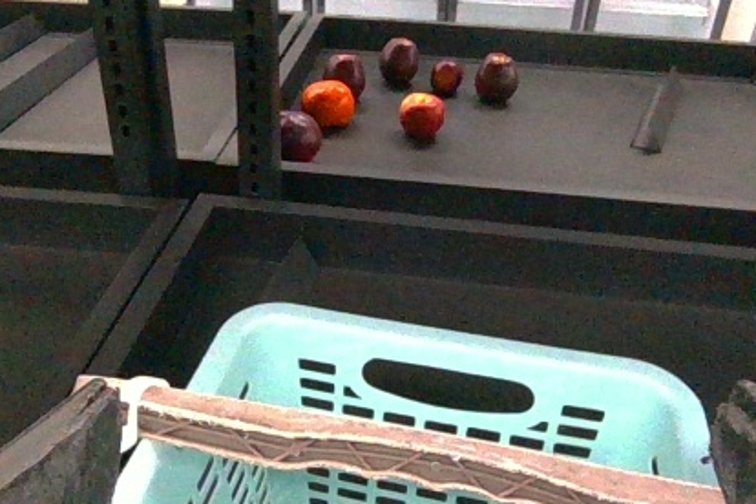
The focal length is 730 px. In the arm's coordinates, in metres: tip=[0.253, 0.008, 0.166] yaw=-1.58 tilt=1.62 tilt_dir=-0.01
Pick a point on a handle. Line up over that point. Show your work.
Handle: pixel (441, 464)
Where the gripper would land: below the image
Error right in the image ≈ 0.029 m
Error up in the image ≈ 0.115 m
Image right, in the arm's axes = (cos(yaw), sin(yaw)) = (cos(-1.58), sin(-1.58)) = (-0.009, -1.000)
Image up, in the arm's axes = (-sin(yaw), cos(yaw)) = (1.000, -0.009)
Move = error right · image right + error up · image up = 0.029 · (-0.009, -1.000) + 0.115 · (1.000, -0.009) = (0.115, -0.030) m
New position = tip + move = (0.253, 0.008) + (0.115, -0.030) = (0.368, -0.022) m
Length of the move = √(0.115² + (-0.030)²) = 0.119 m
Already lined up (within 0.02 m)? 0.119 ≥ 0.02, so no
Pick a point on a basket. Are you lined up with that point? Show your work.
Basket: pixel (495, 351)
Where the gripper would land: below the image
Error right in the image ≈ 0.087 m
Error up in the image ≈ 0.279 m
Image right, in the arm's axes = (cos(yaw), sin(yaw)) = (cos(-1.58), sin(-1.58)) = (-0.009, -1.000)
Image up, in the arm's axes = (-sin(yaw), cos(yaw)) = (1.000, -0.009)
Move = error right · image right + error up · image up = 0.087 · (-0.009, -1.000) + 0.279 · (1.000, -0.009) = (0.278, -0.090) m
New position = tip + move = (0.253, 0.008) + (0.278, -0.090) = (0.531, -0.082) m
Length of the move = √(0.278² + (-0.090)²) = 0.292 m
Lined up (within 0.02 m)? 0.292 ≥ 0.02, so no
